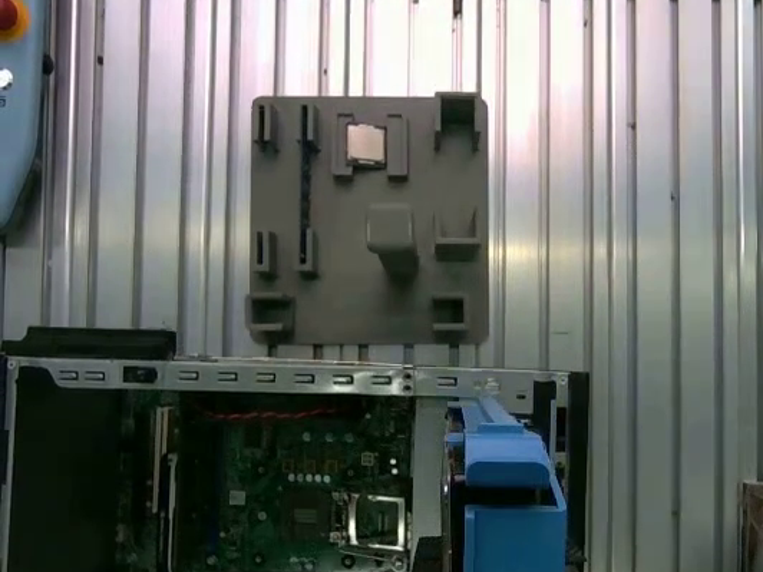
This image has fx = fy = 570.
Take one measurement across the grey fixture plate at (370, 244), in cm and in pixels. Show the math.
Actual size ≈ 21.7 cm
Opposite edges: (367, 98), (367, 343)
Size in the image = 343 - 98 = 245 px
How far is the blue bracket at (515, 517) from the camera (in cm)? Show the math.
Actual size ≈ 2.1 cm
Opposite edges: (466, 522), (566, 513)
Size in the image = √((566 - 466)² + (522 - 513)²) = 100 px
Depth = focal length × actual size / size in the image = 570 × 2.1 / 100 = 12.0 cm
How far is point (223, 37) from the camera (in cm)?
50.9
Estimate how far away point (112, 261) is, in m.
0.50
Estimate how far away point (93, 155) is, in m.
0.50
